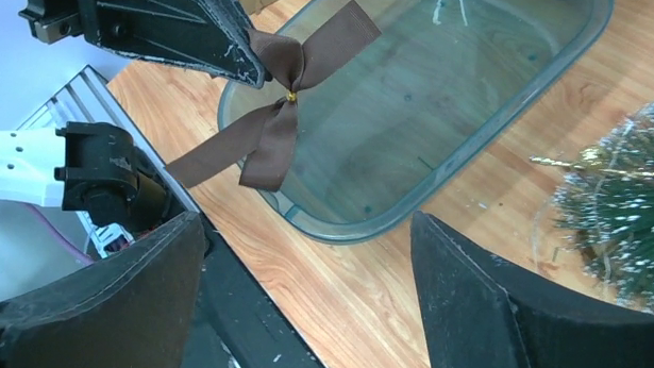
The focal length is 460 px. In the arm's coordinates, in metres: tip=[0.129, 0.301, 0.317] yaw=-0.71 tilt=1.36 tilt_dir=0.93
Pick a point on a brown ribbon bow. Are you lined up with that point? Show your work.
Brown ribbon bow: at (258, 136)
Where the gripper would land if lowered vertically: (412, 334)
Gap right in the image ≈ -0.031 m
Gap up in the image ≈ 0.063 m
Image right, in the arm's axes = (cos(yaw), sin(yaw)) = (cos(-0.71), sin(-0.71)) = (0.758, -0.652)
Image up, in the arm's axes = (-sin(yaw), cos(yaw)) = (0.652, 0.758)
Move = gap right × image right + gap up × image up = -0.031 × (0.758, -0.652) + 0.063 × (0.652, 0.758) = (0.018, 0.068) m
Target = tip + move = (0.129, 0.301) + (0.018, 0.068) = (0.147, 0.369) m
Distance to move = √(0.018² + 0.068²) = 0.070 m
Lined up (within 0.02 m)? 0.070 ≥ 0.02, so no
